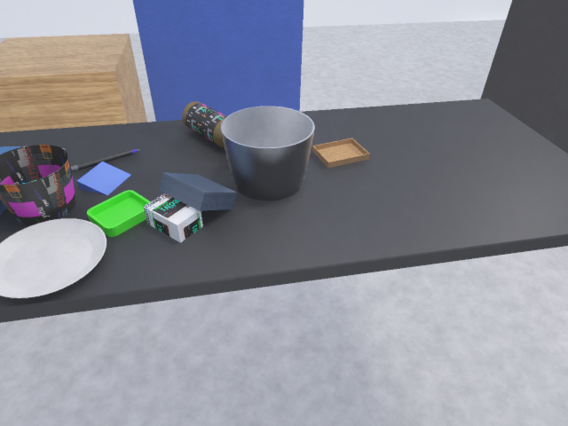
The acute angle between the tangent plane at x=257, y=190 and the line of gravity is 9°.
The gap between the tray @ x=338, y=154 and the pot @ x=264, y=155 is 0.06 meters.
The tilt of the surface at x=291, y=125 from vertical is 7°.
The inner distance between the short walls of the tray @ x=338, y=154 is 0.10 meters.
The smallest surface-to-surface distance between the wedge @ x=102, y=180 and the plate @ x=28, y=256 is 0.09 meters.
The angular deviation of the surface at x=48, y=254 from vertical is 90°.
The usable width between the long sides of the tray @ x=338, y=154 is 0.07 meters.
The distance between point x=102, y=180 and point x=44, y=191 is 0.14 meters.
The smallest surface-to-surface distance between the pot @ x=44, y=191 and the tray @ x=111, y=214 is 0.04 meters.
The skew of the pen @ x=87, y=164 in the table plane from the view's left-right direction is 36°.
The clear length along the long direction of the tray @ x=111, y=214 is 0.08 meters.
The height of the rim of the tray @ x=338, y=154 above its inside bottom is 0.01 meters.
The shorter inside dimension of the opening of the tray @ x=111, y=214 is 0.07 meters.
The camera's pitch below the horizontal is 38°.
